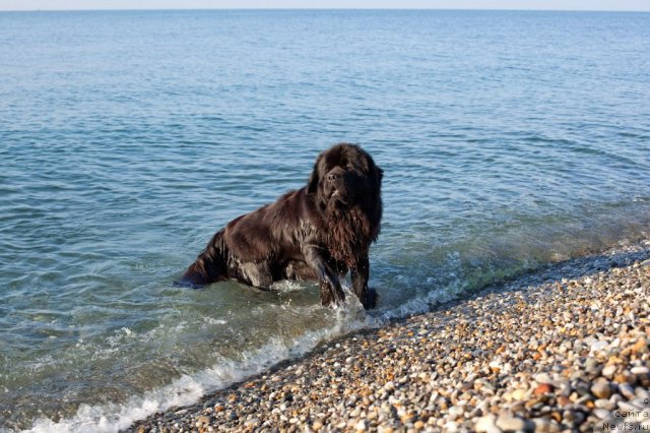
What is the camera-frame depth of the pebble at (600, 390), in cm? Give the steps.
Edges: (590, 389), (611, 389)
Actual size parallel to the image plane ≈ 12.0 cm
Apparent size = 611 - 590 = 21 px
Focal length ≈ 690 px
Depth = focal length × actual size / apparent size = 690 × 12.0 / 21 = 394.3 cm
